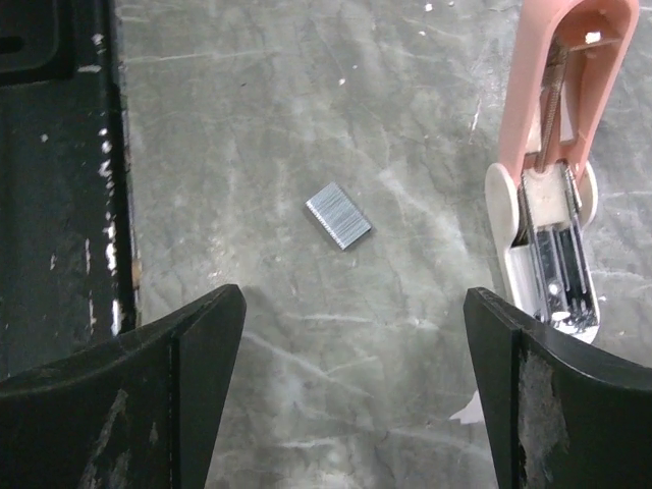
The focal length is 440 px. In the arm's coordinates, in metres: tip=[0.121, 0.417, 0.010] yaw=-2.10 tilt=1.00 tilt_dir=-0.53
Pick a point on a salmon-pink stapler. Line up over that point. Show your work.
Salmon-pink stapler: pixel (576, 33)
Spot straight below the gripper: (353, 298)
Offset right in the image ≈ 0.053 m
Offset up in the image ≈ 0.059 m
Image right, in the arm's axes = (cos(yaw), sin(yaw)) = (cos(-2.10), sin(-2.10)) = (-0.505, -0.863)
Image up, in the arm's axes = (-sin(yaw), cos(yaw)) = (0.863, -0.505)
Move = offset right × image right + offset up × image up = 0.053 × (-0.505, -0.863) + 0.059 × (0.863, -0.505) = (0.024, -0.076) m
Goal = tip + move = (0.121, 0.417) + (0.024, -0.076) = (0.145, 0.341) m
Length of the move = √(0.024² + (-0.076)²) = 0.080 m
Lined up before the move (within 0.02 m)? 0.080 ≥ 0.02, so no
